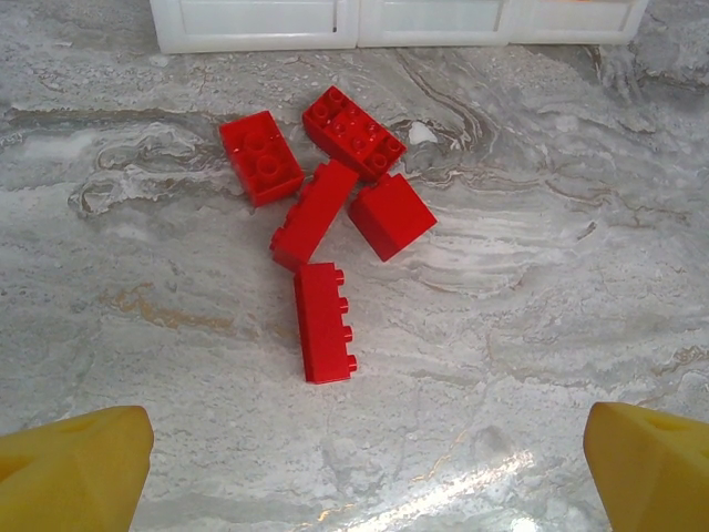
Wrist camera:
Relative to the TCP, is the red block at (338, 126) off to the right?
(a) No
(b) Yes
a
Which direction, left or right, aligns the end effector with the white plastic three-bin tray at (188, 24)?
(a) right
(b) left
b
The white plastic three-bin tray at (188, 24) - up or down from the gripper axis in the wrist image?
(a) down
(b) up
b
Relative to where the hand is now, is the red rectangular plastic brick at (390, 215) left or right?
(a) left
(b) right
b
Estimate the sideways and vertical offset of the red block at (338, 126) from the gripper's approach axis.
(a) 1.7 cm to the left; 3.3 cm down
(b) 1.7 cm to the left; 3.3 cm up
b
